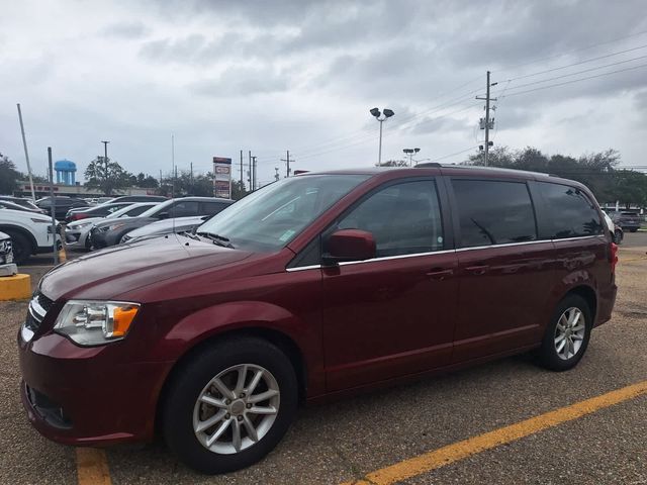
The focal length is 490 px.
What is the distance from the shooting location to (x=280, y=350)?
109 inches

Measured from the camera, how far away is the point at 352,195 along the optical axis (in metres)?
3.11

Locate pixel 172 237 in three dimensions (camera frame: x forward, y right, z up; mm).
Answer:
(3672, -1130, 34)

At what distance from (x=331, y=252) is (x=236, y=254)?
0.55 meters

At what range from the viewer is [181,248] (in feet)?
10.3

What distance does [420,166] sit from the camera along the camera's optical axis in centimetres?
355

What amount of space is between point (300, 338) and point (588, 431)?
204cm

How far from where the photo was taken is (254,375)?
2.68 m

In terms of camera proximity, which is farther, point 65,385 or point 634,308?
point 634,308

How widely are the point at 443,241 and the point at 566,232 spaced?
153 cm

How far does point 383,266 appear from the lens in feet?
10.1

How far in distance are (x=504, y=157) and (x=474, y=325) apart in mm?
65311

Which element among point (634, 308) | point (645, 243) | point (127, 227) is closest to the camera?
point (634, 308)

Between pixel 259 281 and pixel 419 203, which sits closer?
pixel 259 281

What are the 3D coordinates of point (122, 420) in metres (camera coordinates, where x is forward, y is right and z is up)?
(2.40, -0.98, -0.87)

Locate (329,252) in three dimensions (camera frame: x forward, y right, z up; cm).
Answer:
(284, 3, -6)

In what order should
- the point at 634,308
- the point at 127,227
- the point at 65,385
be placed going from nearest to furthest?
the point at 65,385, the point at 634,308, the point at 127,227

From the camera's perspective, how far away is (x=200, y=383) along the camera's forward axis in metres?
2.48

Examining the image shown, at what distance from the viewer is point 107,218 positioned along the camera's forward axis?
10.8 meters

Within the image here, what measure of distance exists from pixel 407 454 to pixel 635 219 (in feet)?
119

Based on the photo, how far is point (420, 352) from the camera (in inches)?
130

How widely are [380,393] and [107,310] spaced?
2150mm

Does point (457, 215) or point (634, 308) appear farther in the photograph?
point (634, 308)
